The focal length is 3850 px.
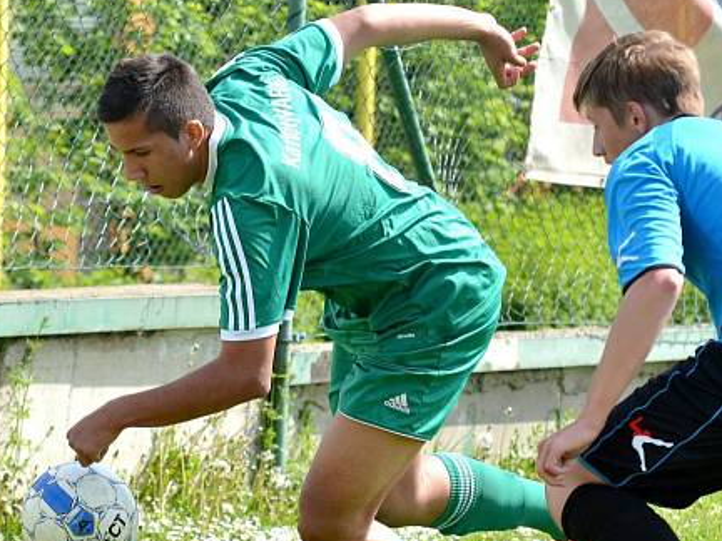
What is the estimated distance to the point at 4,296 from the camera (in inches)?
578

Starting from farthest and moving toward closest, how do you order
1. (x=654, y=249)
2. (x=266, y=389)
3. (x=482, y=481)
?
(x=482, y=481) → (x=266, y=389) → (x=654, y=249)

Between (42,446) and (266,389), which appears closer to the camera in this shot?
(266,389)

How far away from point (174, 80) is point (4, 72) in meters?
5.76

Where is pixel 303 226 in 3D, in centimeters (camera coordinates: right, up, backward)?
(-15, 11, -975)

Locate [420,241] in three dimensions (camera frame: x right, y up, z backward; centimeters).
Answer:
(16, 8, -1046)

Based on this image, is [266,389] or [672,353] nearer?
[266,389]

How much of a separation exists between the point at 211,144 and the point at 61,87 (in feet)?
19.3

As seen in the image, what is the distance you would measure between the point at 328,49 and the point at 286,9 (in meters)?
4.72

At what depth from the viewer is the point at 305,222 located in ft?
32.0

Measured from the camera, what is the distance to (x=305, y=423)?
1600cm

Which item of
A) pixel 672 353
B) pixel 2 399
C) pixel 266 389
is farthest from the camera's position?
pixel 672 353

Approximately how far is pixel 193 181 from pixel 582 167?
7330mm

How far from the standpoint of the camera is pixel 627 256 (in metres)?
8.13

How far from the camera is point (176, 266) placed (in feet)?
52.5

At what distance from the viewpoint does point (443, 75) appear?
56.1 ft

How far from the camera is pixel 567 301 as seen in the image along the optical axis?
702 inches

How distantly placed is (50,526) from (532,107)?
6684 millimetres

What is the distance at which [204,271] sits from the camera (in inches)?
649

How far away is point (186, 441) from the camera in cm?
1531

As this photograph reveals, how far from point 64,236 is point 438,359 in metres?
5.00

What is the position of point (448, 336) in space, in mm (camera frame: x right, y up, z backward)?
(241, -181, -10559)

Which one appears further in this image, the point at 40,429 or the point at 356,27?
the point at 40,429
